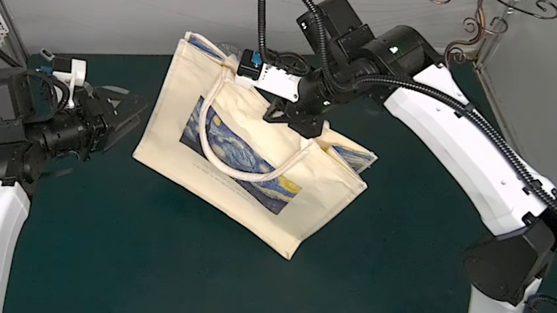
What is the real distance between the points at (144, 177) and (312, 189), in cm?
34.5
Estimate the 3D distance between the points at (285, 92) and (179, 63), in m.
0.210
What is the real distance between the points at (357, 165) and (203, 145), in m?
0.251
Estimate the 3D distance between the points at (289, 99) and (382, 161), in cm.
18.2
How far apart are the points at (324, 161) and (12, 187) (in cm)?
41.4
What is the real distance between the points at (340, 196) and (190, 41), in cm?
33.5
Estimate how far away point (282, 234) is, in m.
0.910
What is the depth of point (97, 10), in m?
1.153
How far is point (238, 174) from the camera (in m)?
0.812
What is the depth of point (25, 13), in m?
1.167
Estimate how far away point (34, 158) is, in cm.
56.3
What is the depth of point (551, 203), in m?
0.472
